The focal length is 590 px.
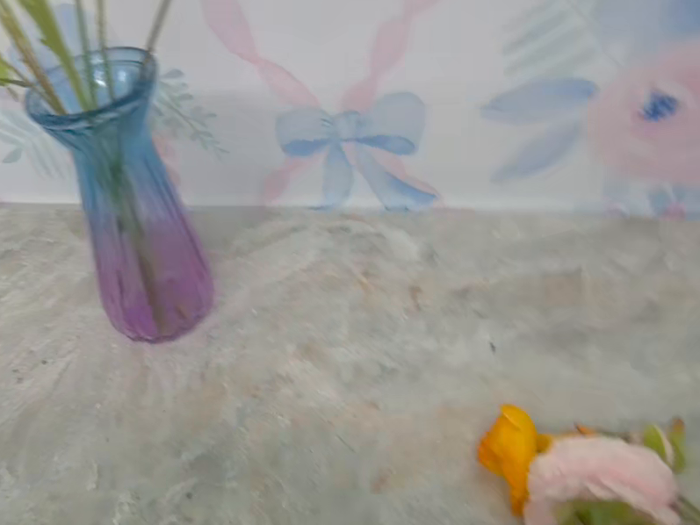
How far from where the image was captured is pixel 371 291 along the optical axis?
552 millimetres

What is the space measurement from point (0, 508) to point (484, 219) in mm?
492

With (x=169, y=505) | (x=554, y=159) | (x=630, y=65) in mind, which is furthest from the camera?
(x=554, y=159)

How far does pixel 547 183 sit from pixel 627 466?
31.9cm

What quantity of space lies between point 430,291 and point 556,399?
0.431ft

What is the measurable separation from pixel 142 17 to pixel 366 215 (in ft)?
0.954

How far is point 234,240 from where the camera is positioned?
0.615 m

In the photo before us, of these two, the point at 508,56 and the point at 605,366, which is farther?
the point at 508,56

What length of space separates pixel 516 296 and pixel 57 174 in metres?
0.535

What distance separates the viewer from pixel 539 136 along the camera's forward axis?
1.979 ft

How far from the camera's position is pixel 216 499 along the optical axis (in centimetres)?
40.3

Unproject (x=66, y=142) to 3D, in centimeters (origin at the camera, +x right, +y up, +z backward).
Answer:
(-20.4, 8.2, -39.3)

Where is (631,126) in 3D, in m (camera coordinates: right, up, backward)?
(0.225, 0.106, -0.593)

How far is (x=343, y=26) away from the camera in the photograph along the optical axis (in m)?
0.557

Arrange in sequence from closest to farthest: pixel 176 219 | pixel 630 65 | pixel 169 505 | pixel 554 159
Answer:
pixel 169 505, pixel 176 219, pixel 630 65, pixel 554 159

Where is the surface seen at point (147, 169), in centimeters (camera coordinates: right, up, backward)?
(-15.6, 6.7, -43.3)

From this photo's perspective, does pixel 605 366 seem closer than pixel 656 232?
Yes

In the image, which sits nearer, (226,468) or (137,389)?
(226,468)

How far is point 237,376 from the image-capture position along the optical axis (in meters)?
0.483

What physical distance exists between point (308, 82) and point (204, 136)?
0.129 m

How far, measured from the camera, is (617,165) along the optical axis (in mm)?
614

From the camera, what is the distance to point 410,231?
0.610 metres

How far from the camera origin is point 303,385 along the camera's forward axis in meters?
0.476
